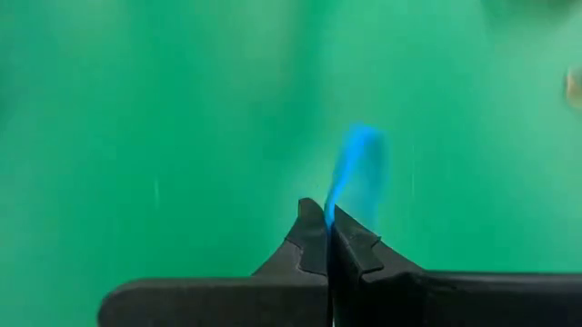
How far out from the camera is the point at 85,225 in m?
0.202

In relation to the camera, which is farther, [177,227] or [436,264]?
[436,264]

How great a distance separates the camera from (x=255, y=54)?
0.887 feet

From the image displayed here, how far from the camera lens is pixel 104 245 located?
0.200 m

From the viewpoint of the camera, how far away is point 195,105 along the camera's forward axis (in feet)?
0.803

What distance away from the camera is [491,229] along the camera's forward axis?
0.255 metres

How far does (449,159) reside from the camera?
0.270 meters

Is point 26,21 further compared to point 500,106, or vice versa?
point 500,106

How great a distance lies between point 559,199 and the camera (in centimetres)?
27.8

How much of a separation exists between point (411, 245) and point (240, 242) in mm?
135

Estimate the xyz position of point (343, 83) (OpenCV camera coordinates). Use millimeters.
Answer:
(45, -75, 277)

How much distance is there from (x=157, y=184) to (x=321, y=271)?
0.191 m

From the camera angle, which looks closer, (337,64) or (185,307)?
(185,307)

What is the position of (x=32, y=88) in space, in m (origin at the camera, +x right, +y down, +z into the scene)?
(-0.204, -0.058, 0.227)

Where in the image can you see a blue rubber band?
(353, 159)

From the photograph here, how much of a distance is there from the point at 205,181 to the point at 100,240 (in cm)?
8.0

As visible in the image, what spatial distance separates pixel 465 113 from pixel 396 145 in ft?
0.289

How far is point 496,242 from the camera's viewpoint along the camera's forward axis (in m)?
0.252
